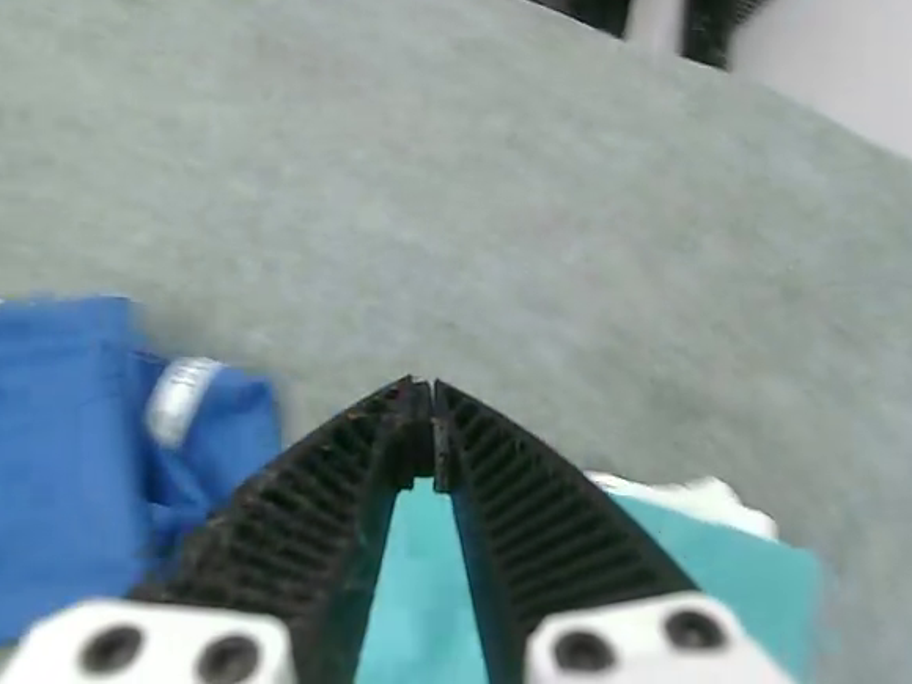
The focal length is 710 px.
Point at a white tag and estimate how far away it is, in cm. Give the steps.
Pixel: (180, 389)
Edge pixels: (155, 440), (198, 357)
Size in the image = sqrt((198 - 155)^2 + (440 - 357)^2) = 93 px
Physical size: about 3.2 cm
Depth = focal length * physical size / size in the image = 710 * 3.2 / 93 = 24.4 cm
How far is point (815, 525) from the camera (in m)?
0.311
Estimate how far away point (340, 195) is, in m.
0.293
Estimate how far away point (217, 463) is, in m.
0.253
